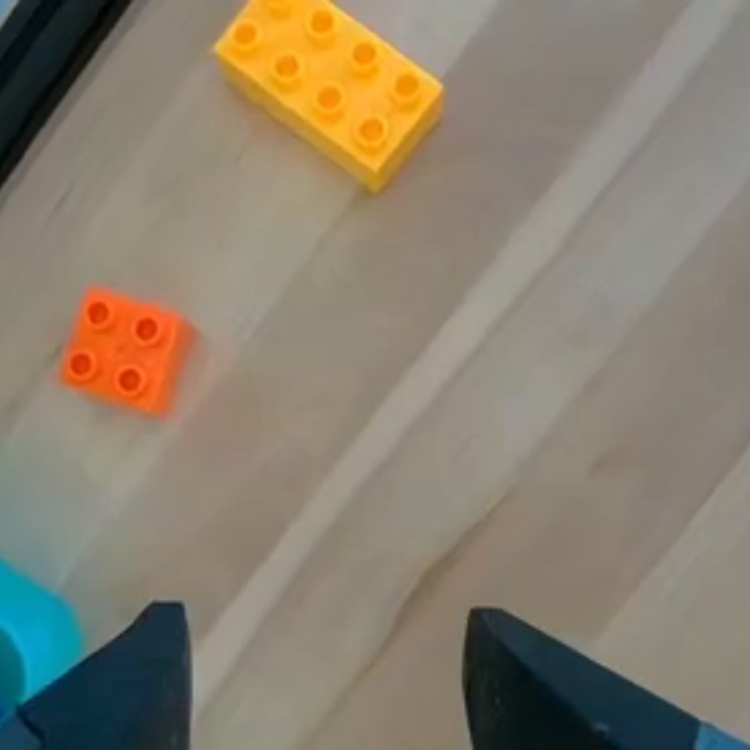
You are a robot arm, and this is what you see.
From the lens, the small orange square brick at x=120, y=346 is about 0.272 m away.
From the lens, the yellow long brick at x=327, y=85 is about 0.261 m away.
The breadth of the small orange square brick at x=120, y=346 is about 0.035 m.
